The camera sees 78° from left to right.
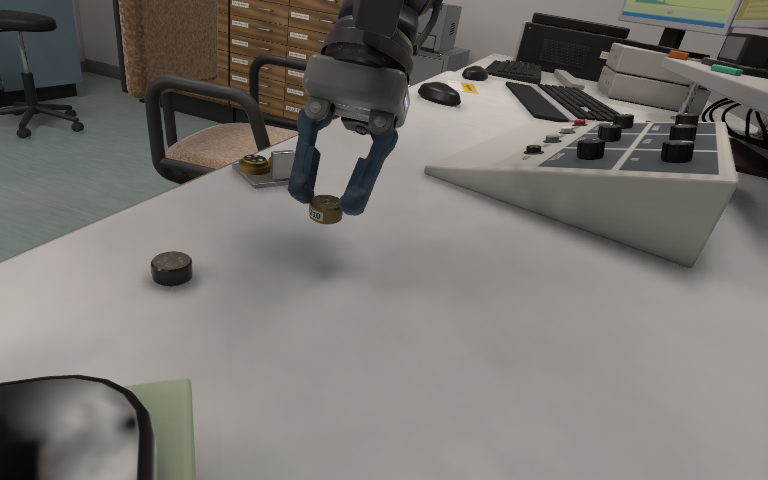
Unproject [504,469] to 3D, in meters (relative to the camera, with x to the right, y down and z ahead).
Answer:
(0.057, 0.109, 0.223)

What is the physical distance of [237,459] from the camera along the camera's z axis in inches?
8.14

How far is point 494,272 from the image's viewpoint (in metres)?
0.389

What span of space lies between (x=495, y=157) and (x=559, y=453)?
0.412 m

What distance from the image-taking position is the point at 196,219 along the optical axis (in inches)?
15.40

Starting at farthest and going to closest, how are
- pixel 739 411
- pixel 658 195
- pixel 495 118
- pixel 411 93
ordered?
pixel 411 93
pixel 495 118
pixel 658 195
pixel 739 411

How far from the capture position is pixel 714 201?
1.389 ft

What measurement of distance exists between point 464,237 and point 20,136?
2.795 meters

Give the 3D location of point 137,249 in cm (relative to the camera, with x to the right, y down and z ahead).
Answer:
(-17.7, 0.7, 33.9)

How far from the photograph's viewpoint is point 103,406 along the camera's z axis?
13.6 cm

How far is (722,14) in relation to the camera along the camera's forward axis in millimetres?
1294

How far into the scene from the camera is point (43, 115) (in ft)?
9.045

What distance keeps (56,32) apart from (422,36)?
11.164 ft

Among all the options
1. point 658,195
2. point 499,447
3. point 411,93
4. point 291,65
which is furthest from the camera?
point 291,65

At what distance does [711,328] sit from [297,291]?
317 mm

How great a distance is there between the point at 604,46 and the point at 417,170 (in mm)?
1646

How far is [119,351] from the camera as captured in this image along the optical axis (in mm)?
251

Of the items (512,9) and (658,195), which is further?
(512,9)

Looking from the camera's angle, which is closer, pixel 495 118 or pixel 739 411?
pixel 739 411

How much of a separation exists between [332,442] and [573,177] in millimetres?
376

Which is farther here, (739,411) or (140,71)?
(140,71)

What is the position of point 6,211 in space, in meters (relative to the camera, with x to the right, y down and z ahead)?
(-1.418, -0.107, 1.769)

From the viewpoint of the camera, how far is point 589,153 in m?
0.529
